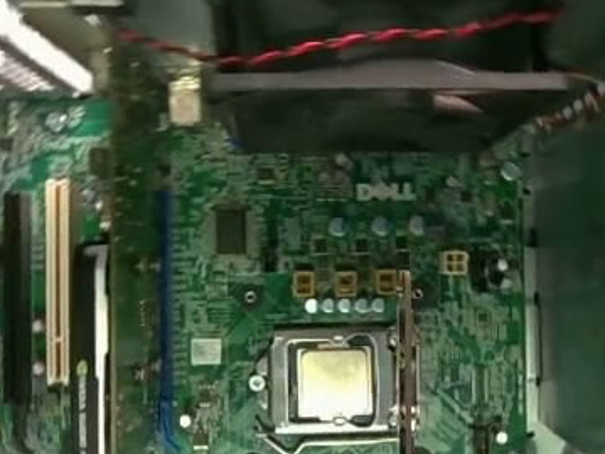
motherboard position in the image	(479, 331)
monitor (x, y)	can't see any monitor
